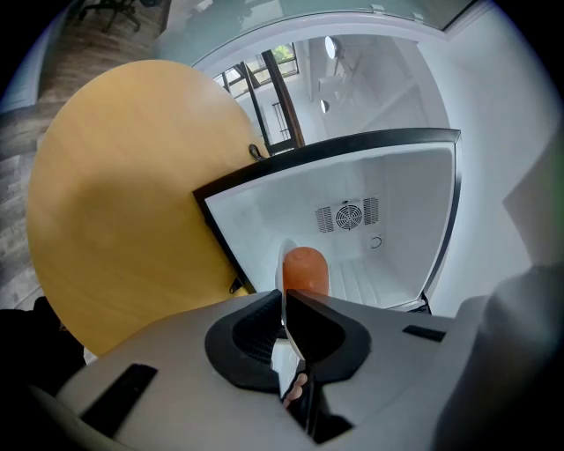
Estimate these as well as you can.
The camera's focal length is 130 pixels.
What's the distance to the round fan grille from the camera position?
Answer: It's roughly 38.8 cm from the lens.
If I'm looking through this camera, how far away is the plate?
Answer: I can't see the plate here.
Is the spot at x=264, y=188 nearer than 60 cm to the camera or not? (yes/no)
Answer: Yes.
